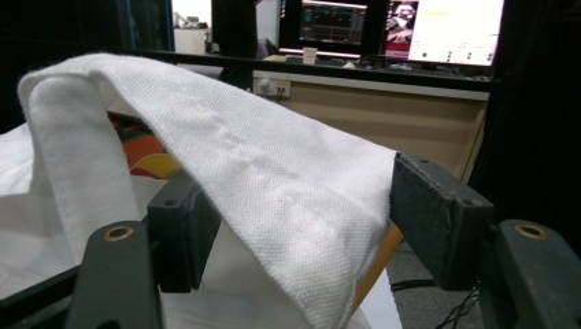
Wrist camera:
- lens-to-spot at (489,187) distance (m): 1.22
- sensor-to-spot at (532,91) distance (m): 1.05
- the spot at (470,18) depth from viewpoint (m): 1.61
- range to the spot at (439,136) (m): 1.61
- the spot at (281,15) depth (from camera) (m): 1.68
